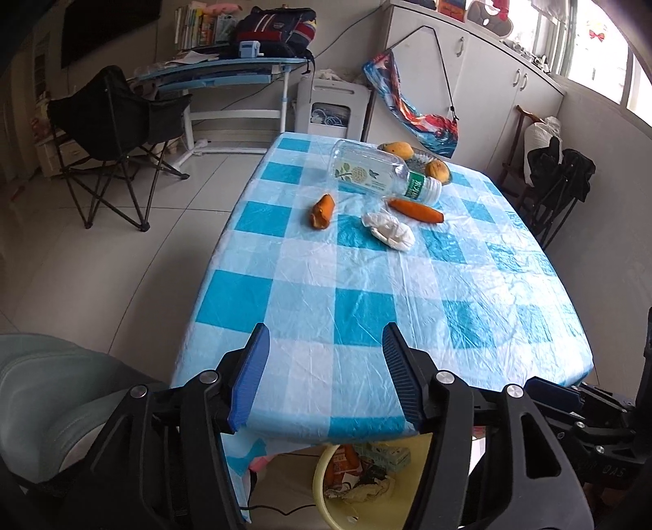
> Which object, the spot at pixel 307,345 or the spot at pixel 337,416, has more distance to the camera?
the spot at pixel 307,345
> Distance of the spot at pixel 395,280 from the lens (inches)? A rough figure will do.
approximately 9 inches
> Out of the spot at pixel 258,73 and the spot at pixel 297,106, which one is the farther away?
the spot at pixel 297,106
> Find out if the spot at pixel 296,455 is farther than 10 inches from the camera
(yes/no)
yes
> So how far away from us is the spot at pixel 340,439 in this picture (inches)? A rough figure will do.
approximately 6 inches
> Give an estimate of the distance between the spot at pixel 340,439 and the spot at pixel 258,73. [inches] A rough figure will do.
approximately 45 inches
